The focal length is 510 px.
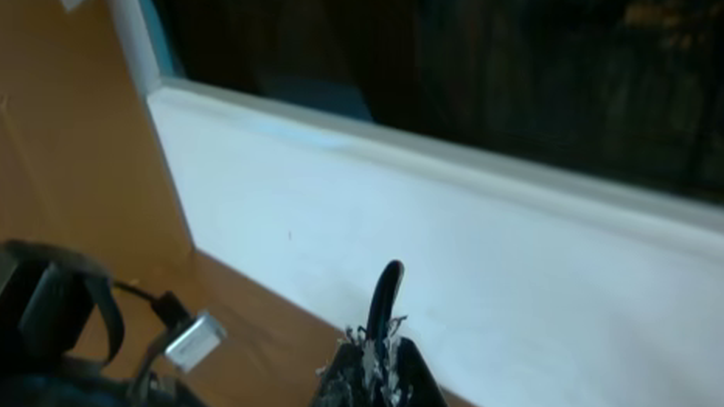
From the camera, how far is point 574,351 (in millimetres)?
560

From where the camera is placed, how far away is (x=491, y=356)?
654mm

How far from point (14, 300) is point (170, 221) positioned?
0.778 meters

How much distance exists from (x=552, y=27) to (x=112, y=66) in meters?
0.788

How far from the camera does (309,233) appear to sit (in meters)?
0.802

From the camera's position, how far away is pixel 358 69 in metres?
0.668

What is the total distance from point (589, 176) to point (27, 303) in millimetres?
496

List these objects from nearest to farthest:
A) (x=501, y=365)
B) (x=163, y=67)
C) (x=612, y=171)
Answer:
1. (x=612, y=171)
2. (x=501, y=365)
3. (x=163, y=67)

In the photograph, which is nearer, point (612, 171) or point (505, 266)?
point (612, 171)

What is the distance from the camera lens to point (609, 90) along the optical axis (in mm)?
470

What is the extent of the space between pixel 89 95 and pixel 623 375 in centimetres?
93.7

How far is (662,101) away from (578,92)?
74 millimetres

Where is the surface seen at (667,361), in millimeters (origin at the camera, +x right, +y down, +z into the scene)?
(301, 155, 489)

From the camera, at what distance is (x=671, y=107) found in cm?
44.1

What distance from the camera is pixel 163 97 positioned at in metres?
0.947

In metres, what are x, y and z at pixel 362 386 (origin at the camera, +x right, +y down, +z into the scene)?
(0.000, 0.027, 0.075)

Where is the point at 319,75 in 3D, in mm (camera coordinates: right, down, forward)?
(-61, -183, 723)

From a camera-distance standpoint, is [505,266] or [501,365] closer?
[505,266]

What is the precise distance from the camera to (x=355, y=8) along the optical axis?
0.629 m

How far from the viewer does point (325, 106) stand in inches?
29.18

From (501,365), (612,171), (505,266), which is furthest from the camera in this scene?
(501,365)

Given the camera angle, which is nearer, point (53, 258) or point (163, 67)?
point (53, 258)

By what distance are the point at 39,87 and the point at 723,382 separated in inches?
40.37
